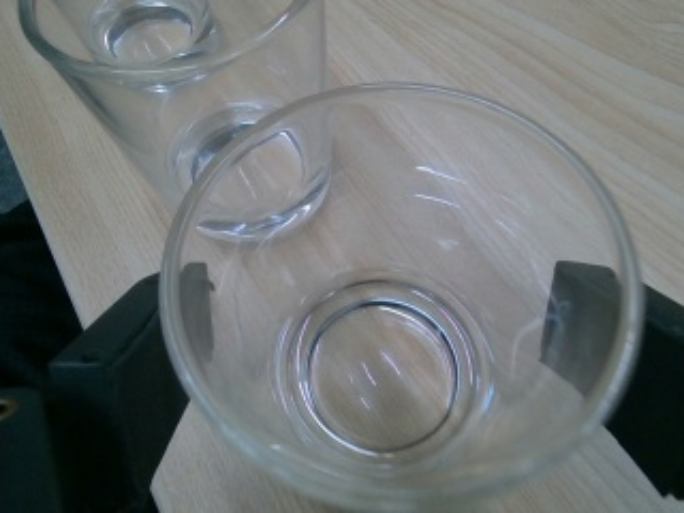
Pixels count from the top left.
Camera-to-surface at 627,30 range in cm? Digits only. 21.5
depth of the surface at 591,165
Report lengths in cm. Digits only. 18.1
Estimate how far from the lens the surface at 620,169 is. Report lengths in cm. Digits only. 17.9
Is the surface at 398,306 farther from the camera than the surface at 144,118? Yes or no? yes
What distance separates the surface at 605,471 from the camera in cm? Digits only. 13.2
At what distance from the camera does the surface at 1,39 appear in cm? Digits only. 23.4
